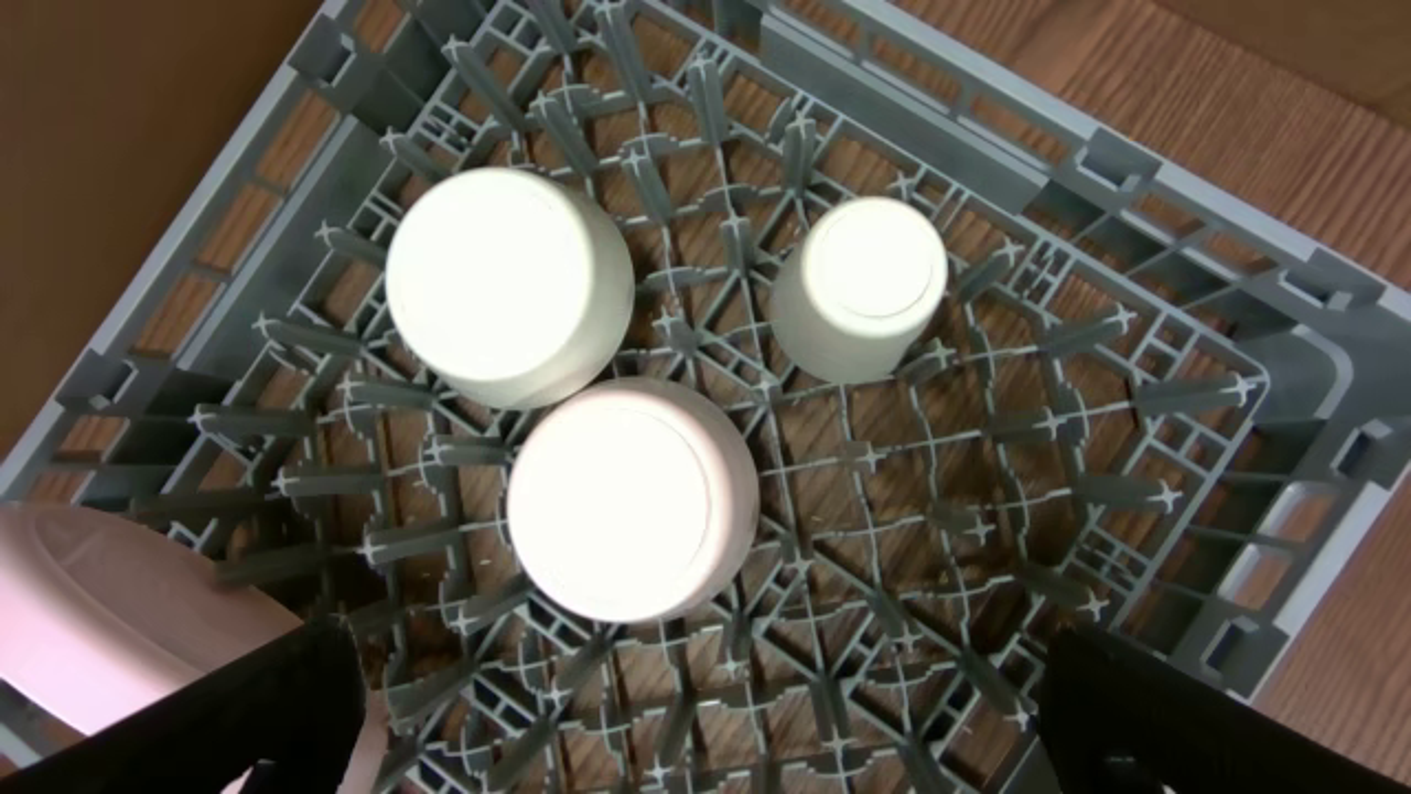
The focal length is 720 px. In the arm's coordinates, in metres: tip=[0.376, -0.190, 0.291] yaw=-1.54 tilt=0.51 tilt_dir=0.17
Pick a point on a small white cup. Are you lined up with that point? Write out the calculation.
Small white cup: pixel (512, 285)
Spot straight below the gripper: (740, 515)
Gap right in the picture ≈ -0.102 m
Gap up in the picture ≈ 0.100 m
Picture right, in the arm's axes = (cos(yaw), sin(yaw)) = (cos(-1.54), sin(-1.54)) = (0.031, -1.000)
Picture up, in the arm's axes = (-sin(yaw), cos(yaw)) = (1.000, 0.031)
Move = gap right * picture right + gap up * picture up = -0.102 * (0.031, -1.000) + 0.100 * (1.000, 0.031) = (0.097, 0.105) m
New position = tip + move = (0.376, -0.190) + (0.097, 0.105) = (0.473, -0.085) m
Length of the move = sqrt(0.097^2 + 0.105^2) = 0.143 m
Lined up (within 0.02 m)? 0.143 >= 0.02, so no
